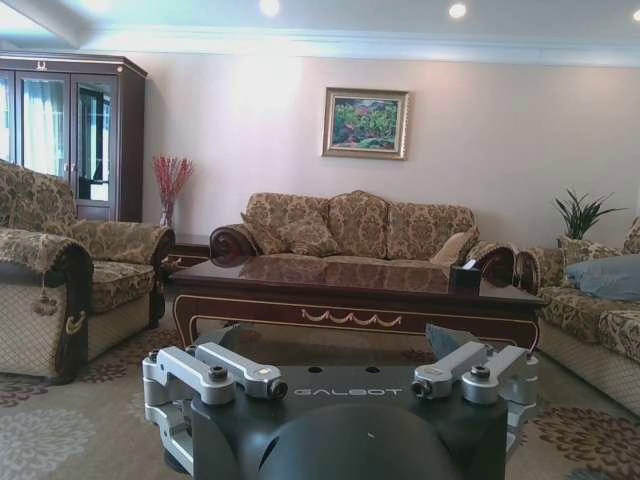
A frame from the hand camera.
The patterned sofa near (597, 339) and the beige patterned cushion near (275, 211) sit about 252.1 centimetres from each other.
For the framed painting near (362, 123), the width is 78.1 centimetres.
